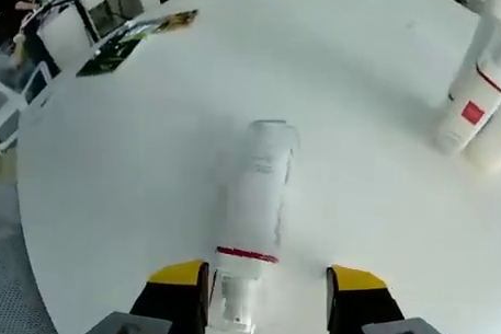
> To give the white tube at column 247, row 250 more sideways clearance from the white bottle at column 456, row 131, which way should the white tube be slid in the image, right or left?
left
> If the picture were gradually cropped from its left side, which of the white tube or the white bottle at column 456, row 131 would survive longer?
the white bottle
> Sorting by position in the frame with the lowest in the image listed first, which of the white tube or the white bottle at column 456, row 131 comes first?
the white tube
